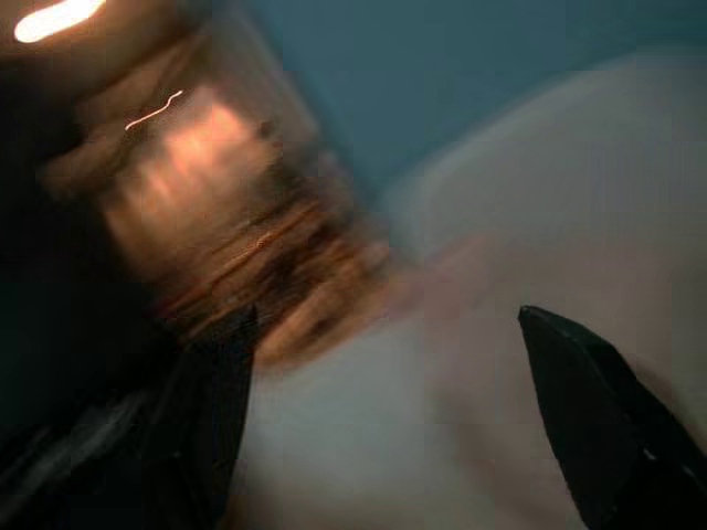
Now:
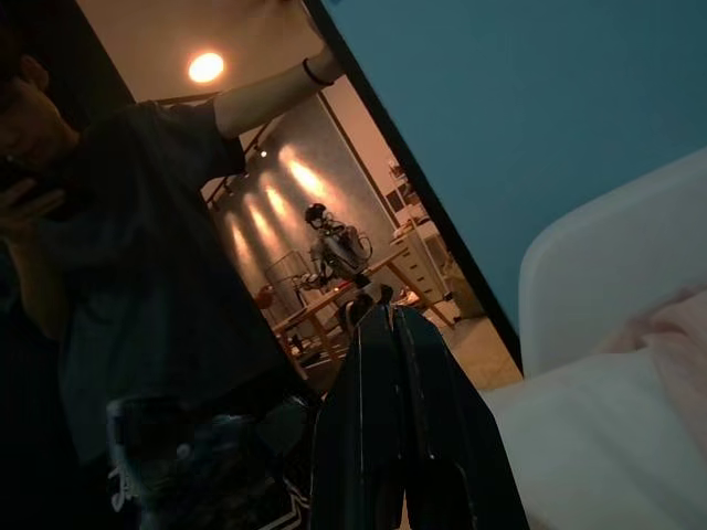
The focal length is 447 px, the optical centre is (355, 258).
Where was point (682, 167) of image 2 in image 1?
[524, 113]
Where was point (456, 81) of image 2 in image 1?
[321, 23]
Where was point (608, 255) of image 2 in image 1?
[464, 199]
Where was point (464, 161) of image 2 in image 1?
[335, 109]
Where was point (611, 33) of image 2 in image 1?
out of view
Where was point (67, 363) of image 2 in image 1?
out of view
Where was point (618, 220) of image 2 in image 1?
[472, 165]
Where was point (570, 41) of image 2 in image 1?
out of view
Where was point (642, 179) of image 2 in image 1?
[493, 125]
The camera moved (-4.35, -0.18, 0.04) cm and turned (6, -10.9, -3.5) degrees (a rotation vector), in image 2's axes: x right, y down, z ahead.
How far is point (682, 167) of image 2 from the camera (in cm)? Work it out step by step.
Same point in image 1: (524, 113)
Lens distortion: small
With the camera's turn undone = (524, 113) rotated by (-6, 10.9, 3.5) degrees = (632, 166)
Parallax in x = 632 - 682 = -50 px
Pixels from centre = 632 - 355 = 277 px
Depth = (focal length * move right - pixels from centre * move ahead) / parallax = (447 * (-4.35) - 277 * 0.04) / (-50) = (-1944.45 - 11.08) / (-50) = -1955.53 / (-50) = 39.1 cm
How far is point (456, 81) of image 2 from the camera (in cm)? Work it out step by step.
Same point in image 1: (321, 23)
Lens distortion: small
With the camera's turn undone = (321, 23) rotated by (-6, 10.9, 3.5) degrees = (418, 80)
Parallax in x = 418 - 456 = -38 px
Pixels from centre = 418 - 355 = 63 px
Depth = (focal length * move right - pixels from centre * move ahead) / parallax = (447 * (-4.35) - 63 * 0.04) / (-38) = (-1944.45 - 2.52) / (-38) = -1946.97 / (-38) = 51.2 cm
